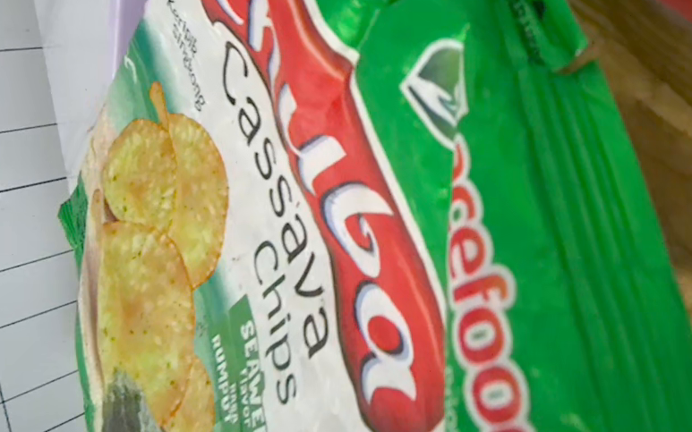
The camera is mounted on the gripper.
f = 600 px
How far from the surface at x=434, y=202 is the surface at x=538, y=391? (Unit: centimeters) Say it as you would aloud.

Four centimetres

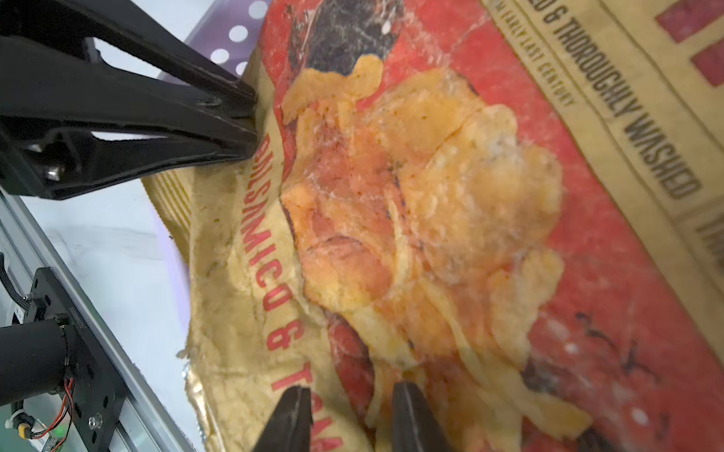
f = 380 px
How far from the surface at x=568, y=151 is the surface at x=451, y=207? (Unit: centimeters) Say it as you would aloud.

Three centimetres

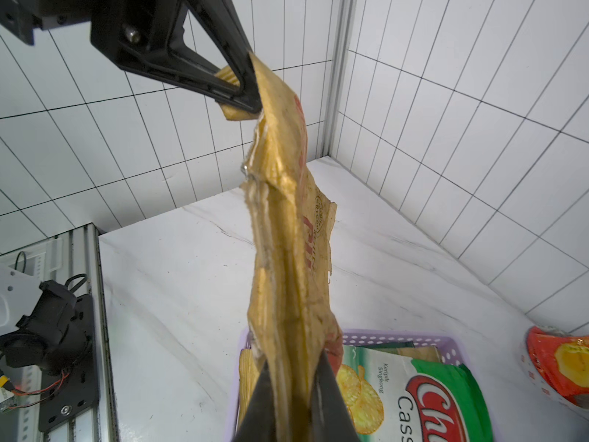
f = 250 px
How far from the surface at x=281, y=382 is the surface at x=16, y=222? (Unit: centimeters) Say it as you would aloud.

Seventy-five centimetres

